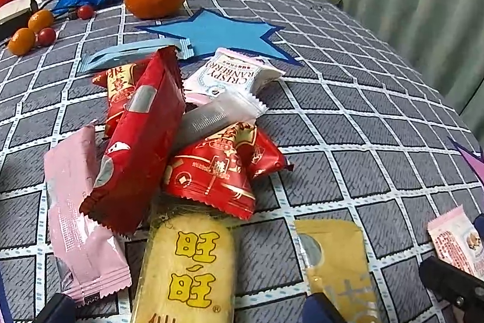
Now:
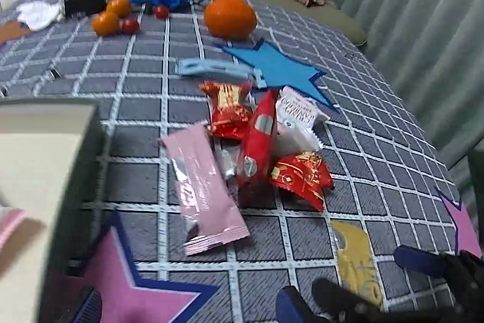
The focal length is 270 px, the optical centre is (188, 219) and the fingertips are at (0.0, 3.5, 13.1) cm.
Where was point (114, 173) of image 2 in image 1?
out of view
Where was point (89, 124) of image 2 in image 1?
out of view
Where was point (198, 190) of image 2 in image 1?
[68, 219]
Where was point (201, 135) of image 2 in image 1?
[79, 141]
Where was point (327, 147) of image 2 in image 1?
[286, 111]
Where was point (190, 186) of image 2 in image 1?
[60, 215]
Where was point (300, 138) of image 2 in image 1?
[230, 106]
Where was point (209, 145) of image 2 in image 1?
[86, 151]
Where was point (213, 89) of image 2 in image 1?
[104, 77]
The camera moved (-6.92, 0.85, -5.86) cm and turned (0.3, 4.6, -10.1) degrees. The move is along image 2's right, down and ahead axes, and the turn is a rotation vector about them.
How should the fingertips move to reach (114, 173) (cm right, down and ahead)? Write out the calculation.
Same point in image 1: out of view, so can't triangulate
Depth ≈ 17.9 cm
Right of the camera ≈ -5.1 cm
Down from the camera ≈ -3.2 cm
From the fingertips = (right, down, depth) − fingertips = (-5.1, -3.2, 17.9) − (0.0, 3.5, 13.1) = (-5.1, -6.7, 4.8) cm
If I closed now, would that point be between the fingertips? no
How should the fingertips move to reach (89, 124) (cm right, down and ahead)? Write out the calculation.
Same point in image 1: out of view, so can't triangulate
Depth ≈ 15.3 cm
Right of the camera ≈ -6.2 cm
Down from the camera ≈ -5.9 cm
From the fingertips = (right, down, depth) − fingertips = (-6.2, -5.9, 15.3) − (0.0, 3.5, 13.1) = (-6.2, -9.4, 2.2) cm
If I closed now, would that point be between the fingertips? no
